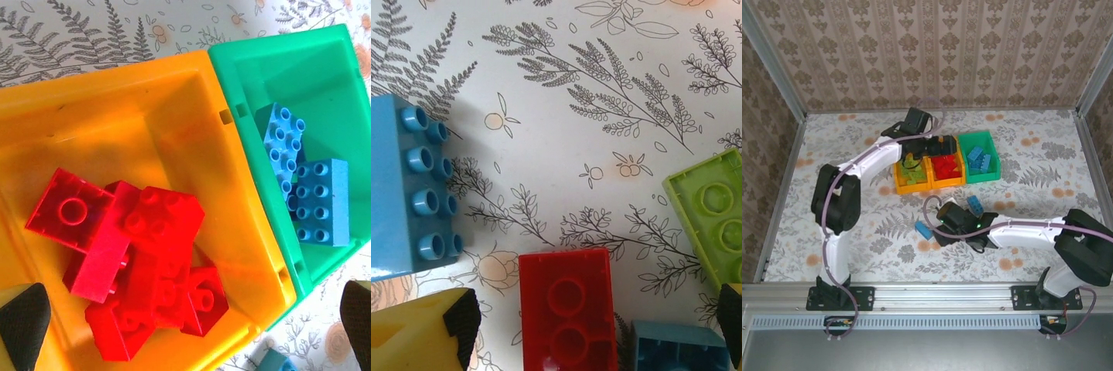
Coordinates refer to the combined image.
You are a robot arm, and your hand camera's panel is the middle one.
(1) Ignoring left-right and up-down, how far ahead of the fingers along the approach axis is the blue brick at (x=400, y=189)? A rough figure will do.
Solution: 0.02 m
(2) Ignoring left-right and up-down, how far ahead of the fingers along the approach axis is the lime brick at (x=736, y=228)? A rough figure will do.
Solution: 0.03 m
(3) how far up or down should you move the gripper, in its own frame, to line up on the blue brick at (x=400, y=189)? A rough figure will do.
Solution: 0.03 m up
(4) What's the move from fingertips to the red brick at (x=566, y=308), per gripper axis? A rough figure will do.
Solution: 0.01 m left, 0.01 m down, 0.01 m forward
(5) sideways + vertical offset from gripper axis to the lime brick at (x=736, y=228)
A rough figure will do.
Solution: 0.05 m right, 0.01 m up
